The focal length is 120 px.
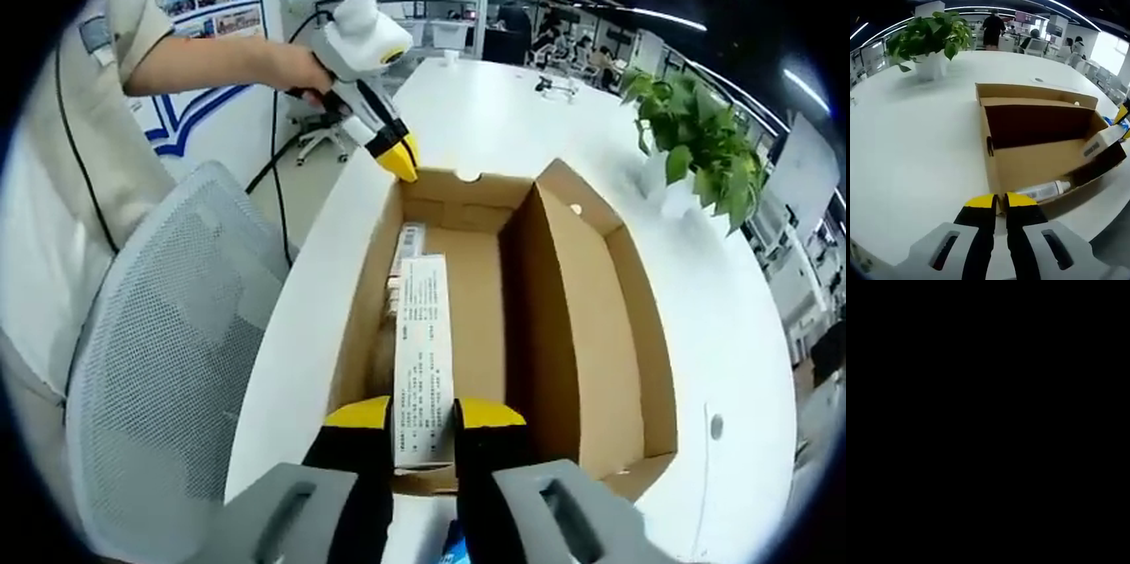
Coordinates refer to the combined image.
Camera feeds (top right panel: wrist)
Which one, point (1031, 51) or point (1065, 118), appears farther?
point (1031, 51)

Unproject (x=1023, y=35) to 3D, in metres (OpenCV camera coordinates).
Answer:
(0.764, -2.629, 2.169)

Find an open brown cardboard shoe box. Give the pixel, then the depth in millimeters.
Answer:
[1043, 157], 238 millimeters

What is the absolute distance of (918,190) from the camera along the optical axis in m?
0.182

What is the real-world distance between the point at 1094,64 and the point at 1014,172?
18.199 feet

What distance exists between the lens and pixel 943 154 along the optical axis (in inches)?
9.15

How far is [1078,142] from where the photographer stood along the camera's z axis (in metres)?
0.269

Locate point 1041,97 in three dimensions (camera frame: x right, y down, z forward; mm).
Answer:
(165, -138, 358)

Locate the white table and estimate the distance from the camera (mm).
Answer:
[897, 152], 225 mm

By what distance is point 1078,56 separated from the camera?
2279mm

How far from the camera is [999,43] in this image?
2.257 meters

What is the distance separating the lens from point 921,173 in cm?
20.4

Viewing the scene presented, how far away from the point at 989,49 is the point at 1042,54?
48.69 inches

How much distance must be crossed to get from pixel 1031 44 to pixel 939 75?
8.020 feet

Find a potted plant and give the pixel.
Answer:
(928,41)

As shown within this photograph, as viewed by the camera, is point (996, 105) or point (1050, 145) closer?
point (996, 105)

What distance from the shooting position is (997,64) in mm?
579

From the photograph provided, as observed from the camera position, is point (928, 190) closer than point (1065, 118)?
Yes

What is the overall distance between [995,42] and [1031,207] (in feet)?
9.766

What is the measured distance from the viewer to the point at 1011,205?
0.085 m
